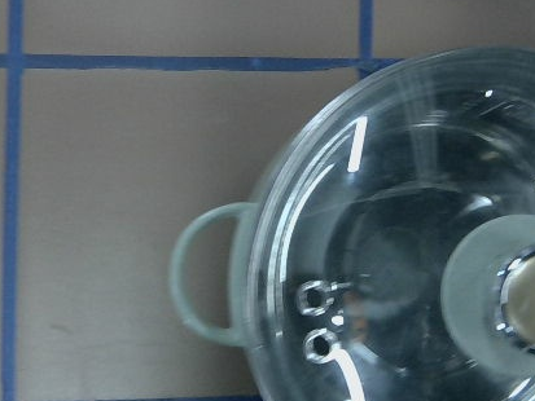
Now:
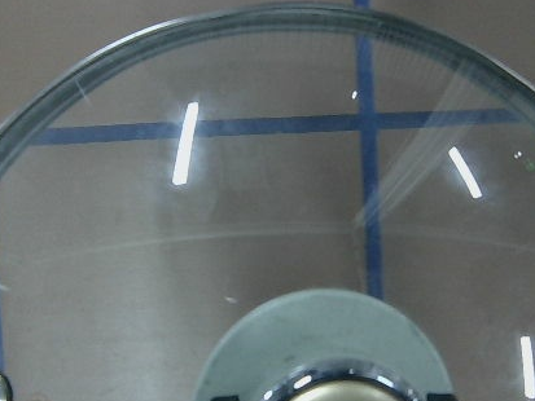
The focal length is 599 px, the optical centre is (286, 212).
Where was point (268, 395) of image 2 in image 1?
moved
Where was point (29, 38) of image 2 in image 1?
out of view
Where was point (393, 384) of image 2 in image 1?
moved
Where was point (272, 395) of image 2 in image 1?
moved
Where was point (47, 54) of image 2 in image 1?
out of view
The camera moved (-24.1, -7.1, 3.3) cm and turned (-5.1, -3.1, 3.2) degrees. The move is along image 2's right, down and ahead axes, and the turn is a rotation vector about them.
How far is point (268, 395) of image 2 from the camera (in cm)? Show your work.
Match in image 1: it moved, so can't triangulate
Depth ~ 13.9 cm
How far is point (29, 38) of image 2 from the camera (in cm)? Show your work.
Match in image 1: out of view, so can't triangulate
Depth ~ 36.2 cm
